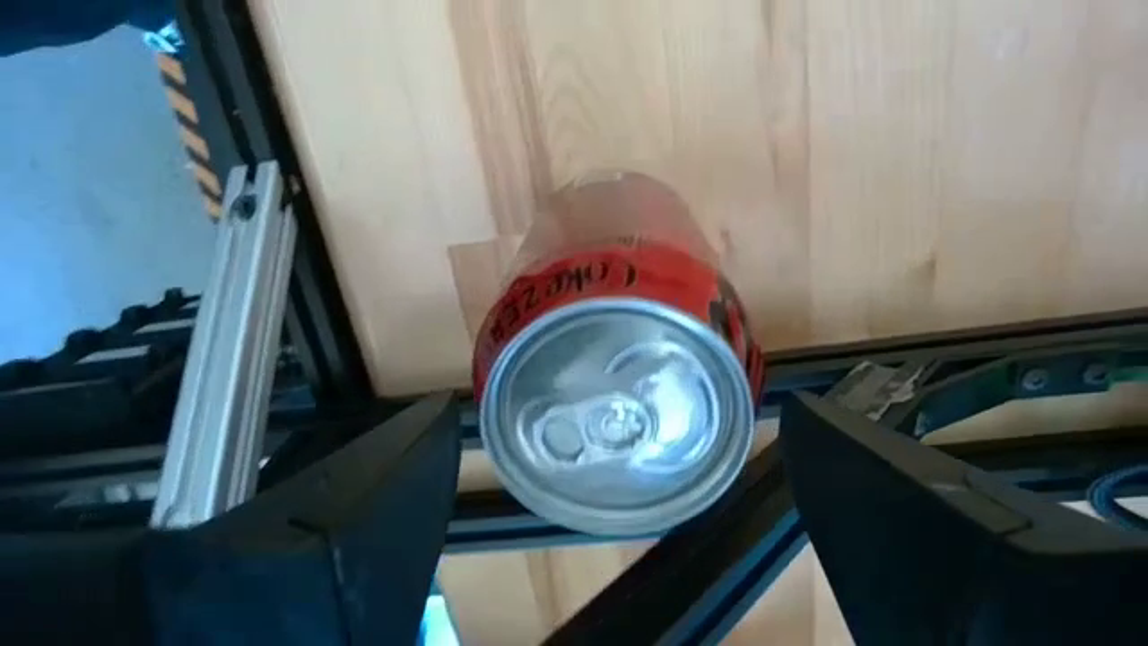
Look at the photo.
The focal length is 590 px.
**Tell me the width of the silver lid in the real world. Use centimeters. Roughly is fine.**
5

